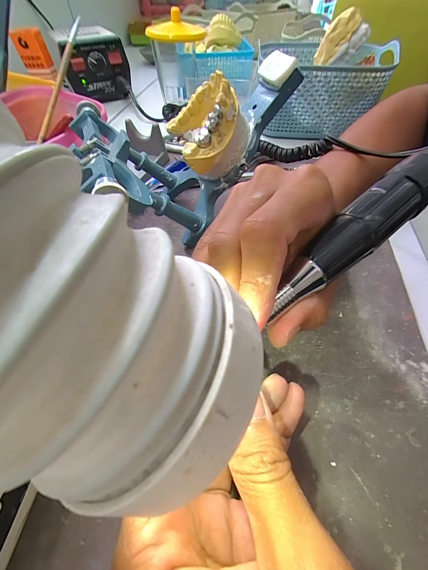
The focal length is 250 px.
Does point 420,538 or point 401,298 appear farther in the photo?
point 401,298

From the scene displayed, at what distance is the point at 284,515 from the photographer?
0.07 m

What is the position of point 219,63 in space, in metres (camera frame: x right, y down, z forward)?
(0.009, -0.370, 0.424)

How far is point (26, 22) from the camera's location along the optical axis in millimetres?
462

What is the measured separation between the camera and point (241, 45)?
469mm

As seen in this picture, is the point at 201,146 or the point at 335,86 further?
the point at 335,86

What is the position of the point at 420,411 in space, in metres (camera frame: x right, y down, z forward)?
(0.117, 0.072, 0.144)

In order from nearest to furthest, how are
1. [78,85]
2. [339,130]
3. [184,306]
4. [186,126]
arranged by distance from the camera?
[184,306]
[186,126]
[339,130]
[78,85]

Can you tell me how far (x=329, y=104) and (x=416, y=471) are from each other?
377mm

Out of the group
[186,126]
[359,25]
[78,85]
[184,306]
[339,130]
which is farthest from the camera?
[78,85]

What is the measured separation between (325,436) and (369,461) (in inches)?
0.89

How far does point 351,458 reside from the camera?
131mm

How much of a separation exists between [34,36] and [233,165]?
408 millimetres

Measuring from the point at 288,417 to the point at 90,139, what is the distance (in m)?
0.21

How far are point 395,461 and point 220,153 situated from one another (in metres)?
0.21

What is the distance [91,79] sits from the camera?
0.43m

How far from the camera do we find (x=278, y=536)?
6.8 centimetres

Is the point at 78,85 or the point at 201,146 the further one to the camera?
the point at 78,85

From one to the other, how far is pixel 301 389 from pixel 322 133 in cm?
36.4

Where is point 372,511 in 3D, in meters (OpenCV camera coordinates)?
(0.074, 0.106, 0.119)

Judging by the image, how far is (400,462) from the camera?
13.0 centimetres

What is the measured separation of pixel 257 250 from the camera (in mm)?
102

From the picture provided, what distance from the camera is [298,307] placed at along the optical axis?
11.9 centimetres
